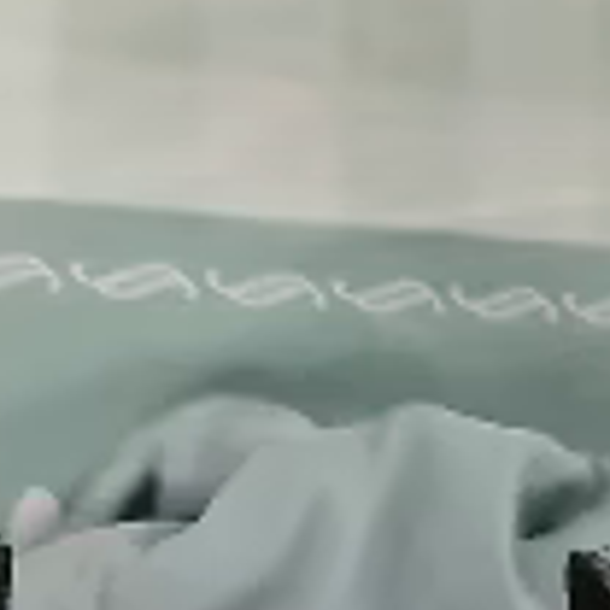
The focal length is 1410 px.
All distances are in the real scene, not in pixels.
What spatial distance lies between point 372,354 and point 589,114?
0.320 feet

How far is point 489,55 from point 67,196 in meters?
0.126

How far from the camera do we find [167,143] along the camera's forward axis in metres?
0.358

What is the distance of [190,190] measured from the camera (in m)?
0.359

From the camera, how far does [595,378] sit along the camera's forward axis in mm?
392

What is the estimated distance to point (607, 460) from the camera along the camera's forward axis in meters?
0.390

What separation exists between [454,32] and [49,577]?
18.2cm

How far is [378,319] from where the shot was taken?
0.371 metres

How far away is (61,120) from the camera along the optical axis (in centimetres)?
35.0

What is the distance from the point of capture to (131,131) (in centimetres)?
35.5

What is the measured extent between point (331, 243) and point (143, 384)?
63 mm

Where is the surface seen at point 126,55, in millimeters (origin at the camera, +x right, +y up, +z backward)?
(-45, 63, -358)

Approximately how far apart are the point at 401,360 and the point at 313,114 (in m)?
0.069

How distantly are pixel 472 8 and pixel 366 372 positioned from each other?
0.107 metres

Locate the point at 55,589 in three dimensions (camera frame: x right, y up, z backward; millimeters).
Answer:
(-59, -67, -331)

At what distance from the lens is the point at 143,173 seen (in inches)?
13.98

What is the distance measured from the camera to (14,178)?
0.344m

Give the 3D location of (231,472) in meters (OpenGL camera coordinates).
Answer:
(-0.018, -0.042, -0.351)
